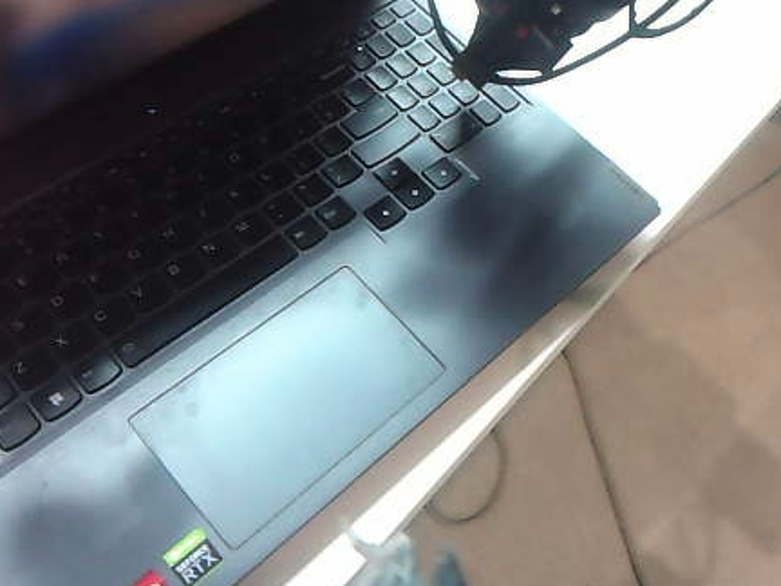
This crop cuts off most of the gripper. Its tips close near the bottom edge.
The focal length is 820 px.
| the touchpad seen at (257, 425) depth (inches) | 14.5 |
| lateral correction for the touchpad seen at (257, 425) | left |
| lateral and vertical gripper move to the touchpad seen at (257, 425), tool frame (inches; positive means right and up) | [-4.0, -6.6] |
